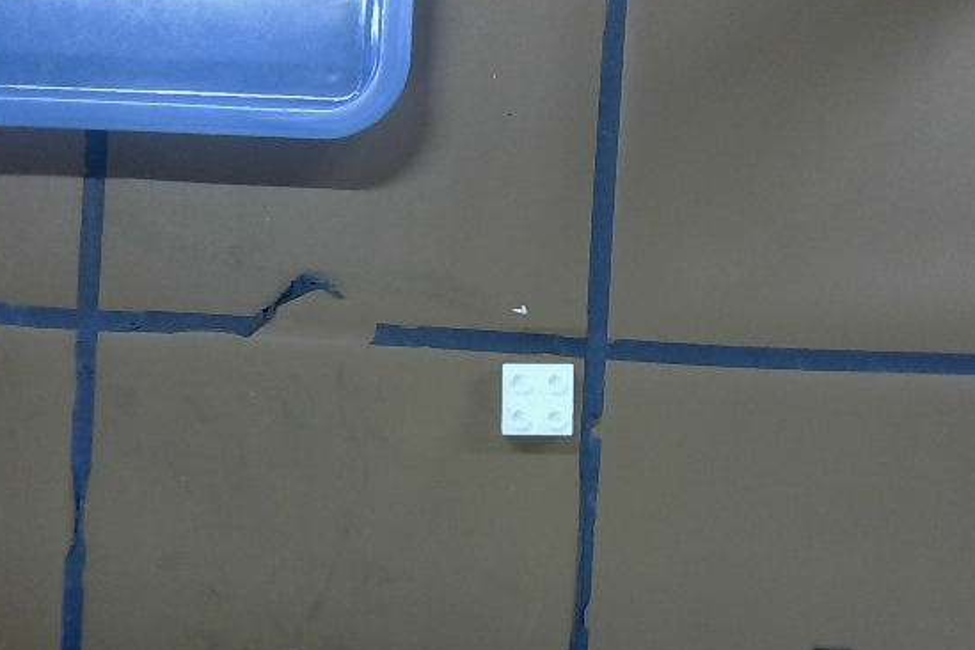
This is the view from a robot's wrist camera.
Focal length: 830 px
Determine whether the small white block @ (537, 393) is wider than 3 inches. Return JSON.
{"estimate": false}
